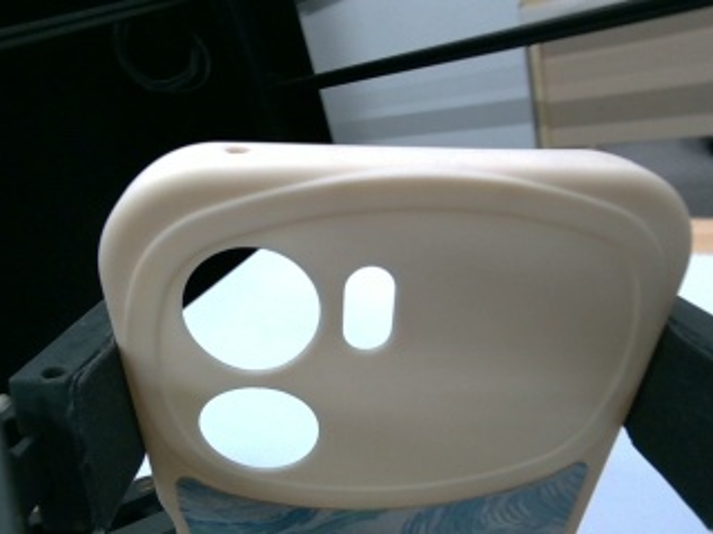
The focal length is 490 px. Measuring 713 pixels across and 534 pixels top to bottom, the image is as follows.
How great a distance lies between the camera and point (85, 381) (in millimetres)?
62

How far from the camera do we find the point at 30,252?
1.17 meters

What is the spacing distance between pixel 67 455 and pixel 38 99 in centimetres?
138.4

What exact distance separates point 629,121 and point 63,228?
152.3 centimetres

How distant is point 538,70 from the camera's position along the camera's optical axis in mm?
1352

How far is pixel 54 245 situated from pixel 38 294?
0.424ft

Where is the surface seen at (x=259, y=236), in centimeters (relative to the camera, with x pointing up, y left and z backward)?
(0.4, 1.3, -6.5)

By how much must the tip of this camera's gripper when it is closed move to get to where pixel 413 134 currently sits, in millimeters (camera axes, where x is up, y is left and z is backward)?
(456, -187, -1537)

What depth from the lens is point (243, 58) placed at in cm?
142.2

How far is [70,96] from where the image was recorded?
120.6 centimetres

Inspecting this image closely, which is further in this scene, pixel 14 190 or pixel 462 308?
pixel 14 190

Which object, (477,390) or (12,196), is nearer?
(477,390)

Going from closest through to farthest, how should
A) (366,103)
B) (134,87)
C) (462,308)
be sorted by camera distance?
(462,308) < (134,87) < (366,103)

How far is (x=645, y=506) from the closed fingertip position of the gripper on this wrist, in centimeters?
21.0

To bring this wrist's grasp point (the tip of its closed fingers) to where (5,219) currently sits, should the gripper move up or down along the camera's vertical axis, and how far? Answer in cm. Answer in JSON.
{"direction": "up", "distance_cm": 12.0}

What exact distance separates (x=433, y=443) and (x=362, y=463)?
12 mm

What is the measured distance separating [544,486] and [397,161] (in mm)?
61

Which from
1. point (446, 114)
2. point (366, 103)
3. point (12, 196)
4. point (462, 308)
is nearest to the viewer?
point (462, 308)

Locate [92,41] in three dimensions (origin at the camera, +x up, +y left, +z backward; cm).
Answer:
(59.4, 69.2, -123.6)

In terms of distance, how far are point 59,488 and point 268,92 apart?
1547 mm

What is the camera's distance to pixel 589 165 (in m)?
0.06

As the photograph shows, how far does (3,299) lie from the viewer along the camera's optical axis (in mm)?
1126

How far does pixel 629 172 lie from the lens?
0.07m

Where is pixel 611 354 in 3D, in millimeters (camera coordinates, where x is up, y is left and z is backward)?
(-13, -39, -74)

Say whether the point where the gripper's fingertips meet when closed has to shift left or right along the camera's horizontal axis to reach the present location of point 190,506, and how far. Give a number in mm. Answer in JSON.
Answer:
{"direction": "left", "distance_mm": 33}

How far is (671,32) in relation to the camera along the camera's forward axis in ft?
3.79

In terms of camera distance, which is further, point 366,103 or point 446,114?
point 366,103
